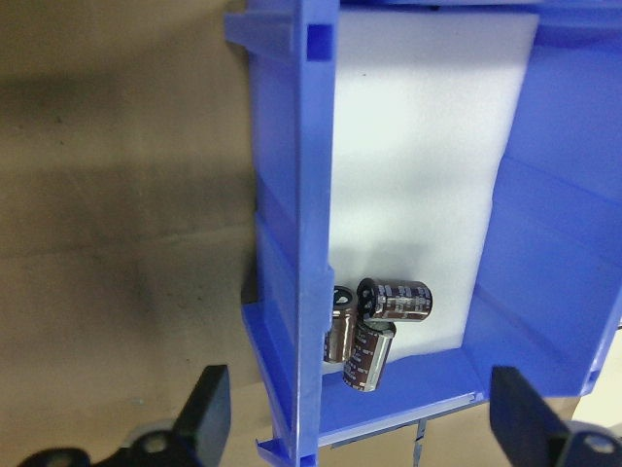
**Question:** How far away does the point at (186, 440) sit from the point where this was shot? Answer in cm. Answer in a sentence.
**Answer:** The camera depth at the point at (186, 440) is 11 cm.

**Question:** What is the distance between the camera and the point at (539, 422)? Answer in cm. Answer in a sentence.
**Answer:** The estimated depth of the point at (539, 422) from the camera is 11 cm.

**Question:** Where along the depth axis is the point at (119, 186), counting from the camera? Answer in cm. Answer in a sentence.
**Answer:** The point at (119, 186) is at a depth of 20 cm.

